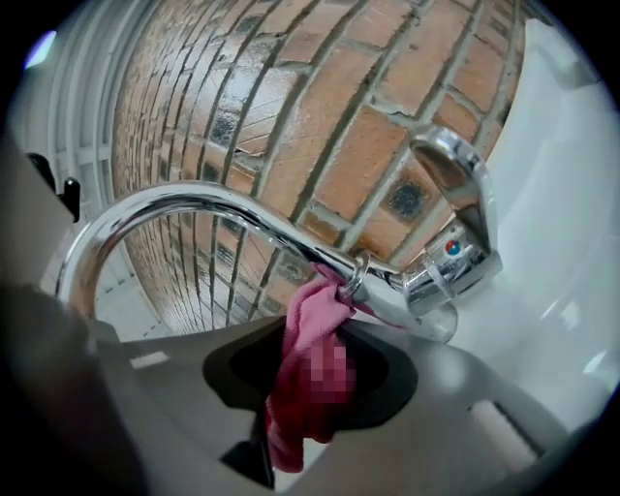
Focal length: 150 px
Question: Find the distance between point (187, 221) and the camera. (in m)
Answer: Point (187, 221) sits about 0.248 m away.

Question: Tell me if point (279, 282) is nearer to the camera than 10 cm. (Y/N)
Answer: N

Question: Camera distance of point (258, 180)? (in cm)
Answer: About 16.8 cm.

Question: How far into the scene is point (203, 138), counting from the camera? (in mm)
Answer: It's 162 mm away.

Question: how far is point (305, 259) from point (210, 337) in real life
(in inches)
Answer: Best guess: 2.8 in.

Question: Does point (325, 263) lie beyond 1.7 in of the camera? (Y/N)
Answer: Y

